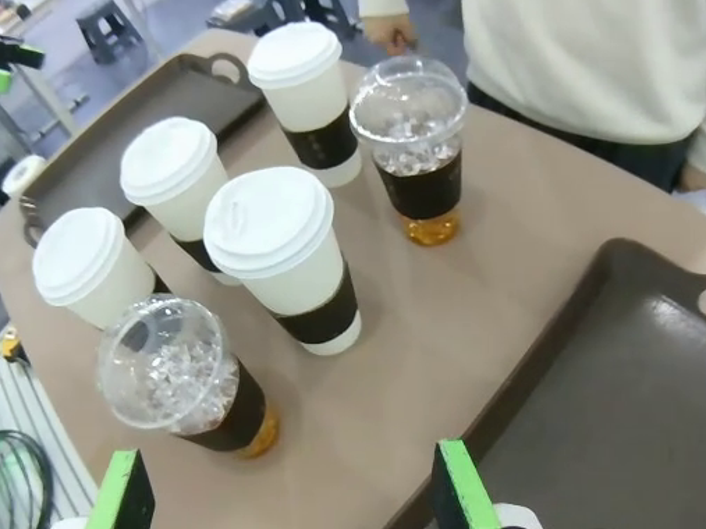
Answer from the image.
So how far away from us is the tray seen at column 648, row 430 in this picture? Tell me briefly.
Roughly 33.0 centimeters from the viewpoint.
Camera distance of pixel column 450, row 39? Tell me briefly.
Approximately 218.6 centimeters.
Q: distance between the tray seen at column 648, row 430 and pixel column 366, row 290? Tell me briefly.
27.8 centimeters or so.
What's the camera depth reading for pixel column 220, row 10? Tell me briefly.
Approximately 207.9 centimeters.
Estimate depth: pixel column 60, row 284. Tell me briefly.
Roughly 32.8 centimeters from the viewpoint.
